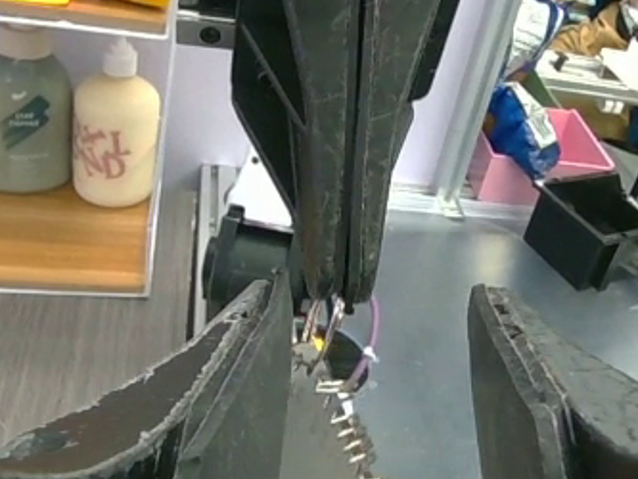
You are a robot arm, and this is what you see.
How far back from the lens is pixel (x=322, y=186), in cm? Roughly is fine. 17 cm
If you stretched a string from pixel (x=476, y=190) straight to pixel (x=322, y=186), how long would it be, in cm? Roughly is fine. 80 cm
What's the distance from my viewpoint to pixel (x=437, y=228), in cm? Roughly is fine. 86 cm
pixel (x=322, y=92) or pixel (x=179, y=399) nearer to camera Pixel (x=179, y=399)
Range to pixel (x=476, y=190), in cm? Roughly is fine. 94 cm
